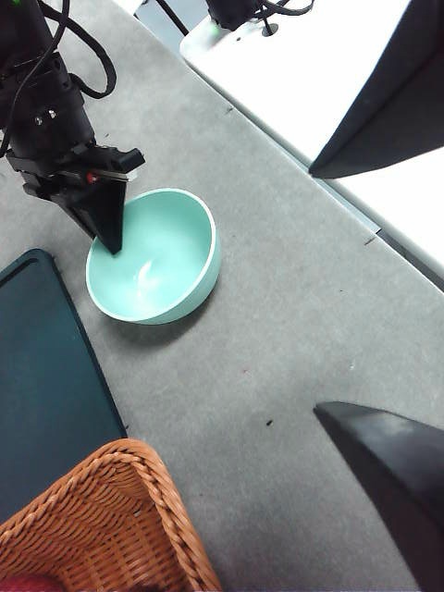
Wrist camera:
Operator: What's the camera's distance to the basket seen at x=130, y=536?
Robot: around 0.304 m
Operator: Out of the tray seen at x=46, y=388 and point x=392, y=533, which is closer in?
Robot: point x=392, y=533
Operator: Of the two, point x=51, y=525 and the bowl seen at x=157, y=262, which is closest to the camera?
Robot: point x=51, y=525
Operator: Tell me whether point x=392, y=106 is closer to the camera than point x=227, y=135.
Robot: yes
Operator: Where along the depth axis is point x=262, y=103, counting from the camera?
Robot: around 0.434 m
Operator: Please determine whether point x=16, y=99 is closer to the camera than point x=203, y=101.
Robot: yes
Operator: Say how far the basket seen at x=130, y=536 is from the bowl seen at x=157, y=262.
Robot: around 0.225 m
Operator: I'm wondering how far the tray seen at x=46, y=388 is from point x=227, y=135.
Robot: around 0.306 m
